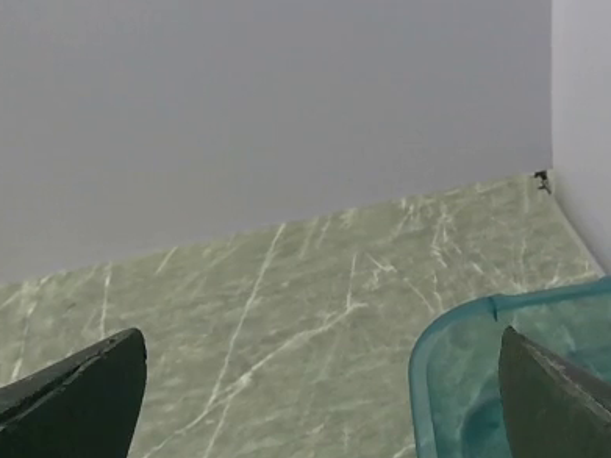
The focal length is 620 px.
The estimated depth of the surface at (480, 32) from the camera is 0.70 meters.
The range from the camera to the surface at (413, 408) is 0.42 meters.
Between the surface at (227, 22) and the surface at (608, 371), the nearer to the camera turns out to be the surface at (608, 371).
In this image, the depth of the surface at (516, 300) is roughly 0.49 meters.
Measured from the camera, the surface at (535, 91) is 0.74 meters away.
